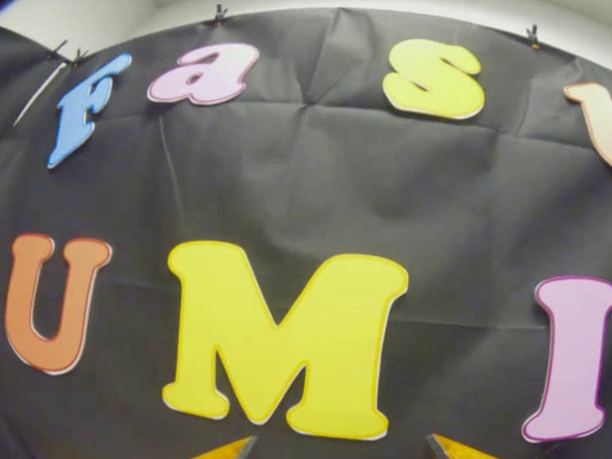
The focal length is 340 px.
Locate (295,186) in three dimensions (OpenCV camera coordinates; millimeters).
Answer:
(-18, -76, 509)

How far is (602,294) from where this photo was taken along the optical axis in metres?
0.35

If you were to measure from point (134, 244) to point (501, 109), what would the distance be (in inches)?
27.77

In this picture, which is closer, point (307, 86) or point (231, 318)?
point (231, 318)

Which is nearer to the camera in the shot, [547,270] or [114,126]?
[547,270]

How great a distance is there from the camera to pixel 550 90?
0.50 metres

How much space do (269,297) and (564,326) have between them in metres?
0.44

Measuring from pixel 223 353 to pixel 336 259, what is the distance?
0.736ft

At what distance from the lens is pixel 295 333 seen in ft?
1.42

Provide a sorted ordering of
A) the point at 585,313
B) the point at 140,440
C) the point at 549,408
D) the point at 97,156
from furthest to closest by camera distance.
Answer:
the point at 97,156
the point at 140,440
the point at 585,313
the point at 549,408

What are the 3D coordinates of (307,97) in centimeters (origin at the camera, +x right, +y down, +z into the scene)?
(-0.5, -28.1, 57.0)

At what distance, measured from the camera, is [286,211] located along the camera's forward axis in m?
0.49

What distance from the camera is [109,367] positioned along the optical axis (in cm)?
44.4

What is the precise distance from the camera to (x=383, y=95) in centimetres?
54.7

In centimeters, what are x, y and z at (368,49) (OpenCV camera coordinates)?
(10.9, -44.6, 59.3)

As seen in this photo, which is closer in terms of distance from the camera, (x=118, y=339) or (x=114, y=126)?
(x=118, y=339)

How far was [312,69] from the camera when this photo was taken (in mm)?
590

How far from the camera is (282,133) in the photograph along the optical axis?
0.55 meters

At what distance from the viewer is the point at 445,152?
19.62 inches

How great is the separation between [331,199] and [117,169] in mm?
427

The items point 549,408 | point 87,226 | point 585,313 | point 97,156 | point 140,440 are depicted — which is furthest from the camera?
point 97,156

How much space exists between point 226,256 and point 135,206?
21.8 centimetres

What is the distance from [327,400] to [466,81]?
68.5cm
